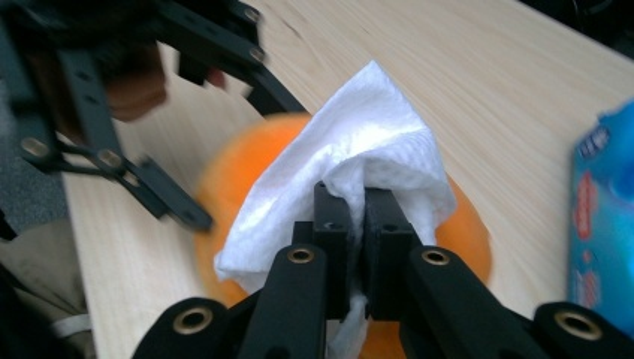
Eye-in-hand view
Please report the distance between the lens and point <62, 190>. Use centimetres. A rough figure will do.
103
Checking: how far is point <20, 53> from my camera right now in centimetres? A rough figure will do.
12
Tell me if point <549, 228> is beyond 50 cm from the camera.
No.
Can you measure point <72, 329> to point <549, 228> in centimetres? A rough figure will do.
38
Less than 60 cm from the camera: is that where point <395, 32> is?
Yes.
depth check: point <72, 329> vs point <394, 53>, which is farther
point <394, 53>
